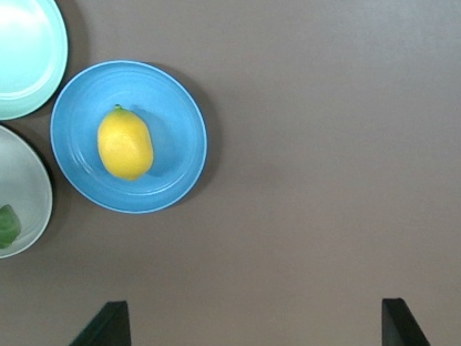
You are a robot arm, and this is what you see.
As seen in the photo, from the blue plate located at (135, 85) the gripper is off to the right.
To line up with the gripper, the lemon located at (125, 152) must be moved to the right in this image.
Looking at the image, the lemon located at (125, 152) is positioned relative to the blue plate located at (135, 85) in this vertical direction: down.
